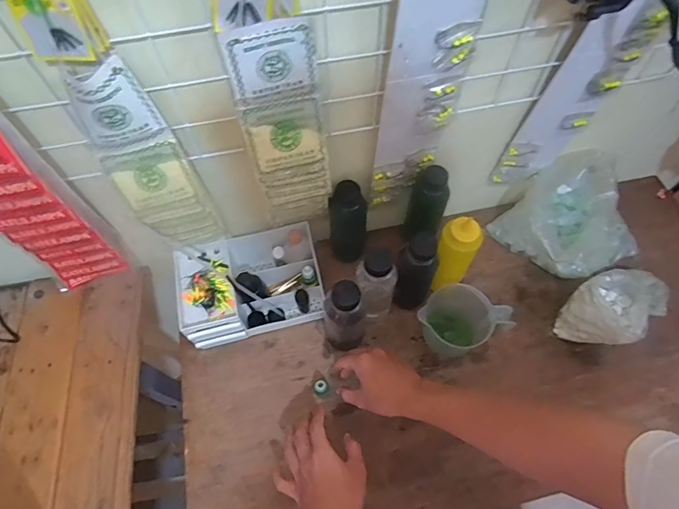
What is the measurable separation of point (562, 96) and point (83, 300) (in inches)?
30.45

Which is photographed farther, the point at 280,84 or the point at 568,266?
the point at 568,266

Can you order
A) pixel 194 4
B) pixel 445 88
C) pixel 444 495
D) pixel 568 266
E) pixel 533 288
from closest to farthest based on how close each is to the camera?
pixel 194 4, pixel 445 88, pixel 444 495, pixel 568 266, pixel 533 288

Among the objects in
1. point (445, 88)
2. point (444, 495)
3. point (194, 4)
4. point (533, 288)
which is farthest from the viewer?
point (533, 288)

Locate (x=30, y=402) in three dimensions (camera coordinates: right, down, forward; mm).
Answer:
(-440, 211, 615)

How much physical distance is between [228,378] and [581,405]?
1.846 feet

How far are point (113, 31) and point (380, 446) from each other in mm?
637

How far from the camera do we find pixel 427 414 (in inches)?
20.77

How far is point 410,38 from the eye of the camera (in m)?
0.45

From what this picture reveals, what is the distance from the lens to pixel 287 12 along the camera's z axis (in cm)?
40.4

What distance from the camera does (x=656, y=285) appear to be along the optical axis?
0.70 meters

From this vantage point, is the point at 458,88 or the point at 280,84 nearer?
the point at 280,84

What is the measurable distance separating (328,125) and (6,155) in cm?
35.9

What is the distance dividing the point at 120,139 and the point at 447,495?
25.24 inches

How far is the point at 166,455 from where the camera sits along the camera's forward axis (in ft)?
3.25

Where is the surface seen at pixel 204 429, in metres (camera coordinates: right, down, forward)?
(-0.211, 0.274, 0.676)

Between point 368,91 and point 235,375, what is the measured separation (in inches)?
19.09

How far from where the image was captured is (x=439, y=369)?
0.72 metres

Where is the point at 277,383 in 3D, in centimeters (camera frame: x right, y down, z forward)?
(-10.1, 21.1, 70.8)

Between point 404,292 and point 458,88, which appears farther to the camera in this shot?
point 404,292

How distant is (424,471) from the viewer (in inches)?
25.71

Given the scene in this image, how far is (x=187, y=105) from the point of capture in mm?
490

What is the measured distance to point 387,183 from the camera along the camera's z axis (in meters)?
0.69
